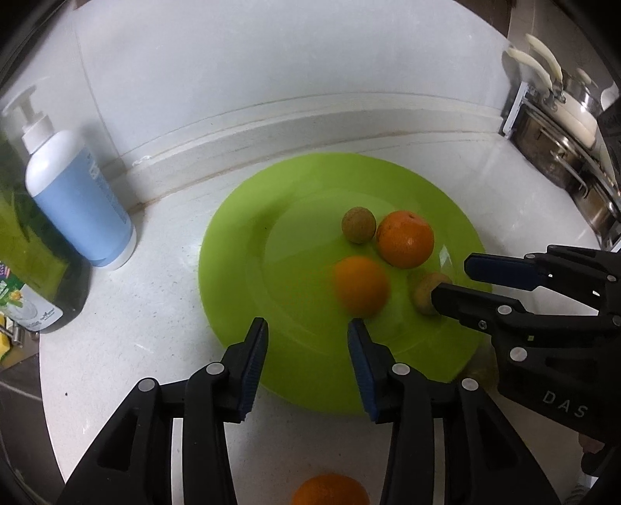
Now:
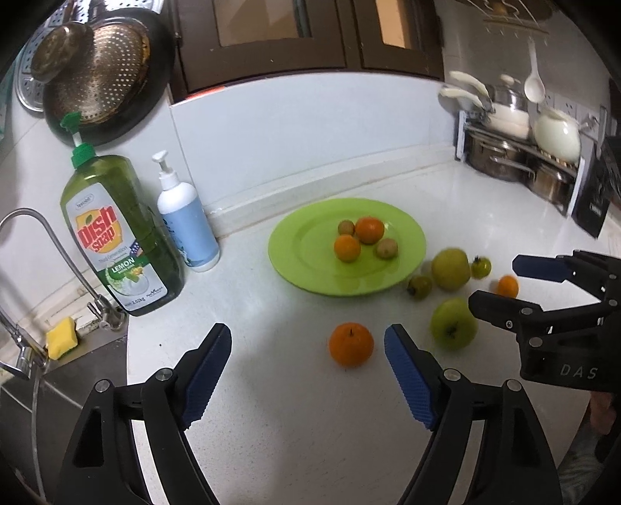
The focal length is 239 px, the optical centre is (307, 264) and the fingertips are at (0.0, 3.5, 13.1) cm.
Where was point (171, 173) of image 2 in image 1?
[36, 121]
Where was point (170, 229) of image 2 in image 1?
[49, 218]
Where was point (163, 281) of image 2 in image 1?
[52, 301]
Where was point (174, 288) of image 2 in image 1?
[73, 304]
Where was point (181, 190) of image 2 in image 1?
[49, 151]
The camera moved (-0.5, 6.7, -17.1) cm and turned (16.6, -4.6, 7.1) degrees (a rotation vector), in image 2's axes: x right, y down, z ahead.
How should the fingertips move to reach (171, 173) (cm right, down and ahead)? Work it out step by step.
Same point in image 1: (36, 121)
Lens distortion: too large to triangulate
Depth by eye ≈ 25.8 cm
Right of the camera ≈ -17.7 cm
Down from the camera ≈ -11.9 cm
From the fingertips = (right, down, depth) − fingertips = (-17.7, -11.9, 25.8) − (0.0, 3.5, 13.1) = (-17.7, -15.4, 12.7) cm
Between the fingers? no
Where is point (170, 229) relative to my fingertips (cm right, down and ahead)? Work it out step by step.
Same point in image 1: (49, 218)
Lens distortion: noticeable, but triangulation still works here
With the camera's turn undone = (49, 218) rotated by (-16.6, 4.6, -7.1) degrees = (87, 317)
Parallax in y = 317 − 229 = 88 px
Pixels from centre = 317 − 264 = 53 px
Depth = (focal length × move down − pixels from centre × move ahead) / parallax = (239 × 6.7 − 53 × (-17.1)) / 88 = (1601.3 − (-906.3)) / 88 = 2507.6 / 88 = 28.5 cm
Right of the camera ≈ -18.6 cm
Down from the camera ≈ -4.7 cm
From the fingertips = (right, down, depth) − fingertips = (-18.6, -4.7, 28.5) − (0.0, 3.5, 13.1) = (-18.6, -8.2, 15.4) cm
Between the fingers? no
